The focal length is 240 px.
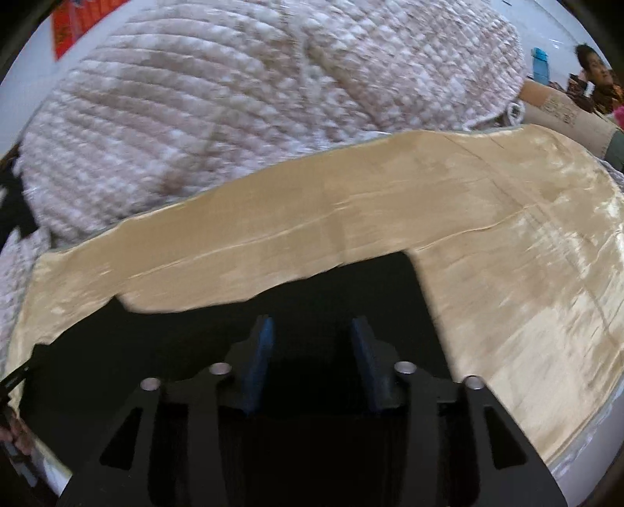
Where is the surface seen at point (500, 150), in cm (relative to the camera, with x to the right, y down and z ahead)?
(32.5, -19.0, 28.0)

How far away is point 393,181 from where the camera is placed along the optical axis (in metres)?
0.271

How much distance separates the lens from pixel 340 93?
35.7 centimetres

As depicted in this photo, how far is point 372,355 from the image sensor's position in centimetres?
8.6

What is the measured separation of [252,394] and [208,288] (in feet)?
0.571

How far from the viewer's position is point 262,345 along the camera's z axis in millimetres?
99

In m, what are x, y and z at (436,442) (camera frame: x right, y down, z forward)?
(0.033, 0.047, 0.042)

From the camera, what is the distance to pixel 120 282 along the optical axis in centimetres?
26.3

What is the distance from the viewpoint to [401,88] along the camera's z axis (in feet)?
1.154

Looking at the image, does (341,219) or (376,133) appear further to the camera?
(376,133)

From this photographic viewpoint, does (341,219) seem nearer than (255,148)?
Yes

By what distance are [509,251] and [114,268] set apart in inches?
20.50

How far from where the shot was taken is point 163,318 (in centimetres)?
19.6

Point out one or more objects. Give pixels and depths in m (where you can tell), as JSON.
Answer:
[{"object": "person", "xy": [593, 74]}, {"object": "pants", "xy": [156, 343], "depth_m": 0.176}, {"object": "gold sheet", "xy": [507, 273], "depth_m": 0.152}, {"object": "cardboard tube", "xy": [566, 113]}]

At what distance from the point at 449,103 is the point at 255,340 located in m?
0.599

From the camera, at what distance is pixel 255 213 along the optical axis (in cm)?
29.3

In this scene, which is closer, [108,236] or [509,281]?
[509,281]

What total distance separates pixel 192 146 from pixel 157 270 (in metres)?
0.242
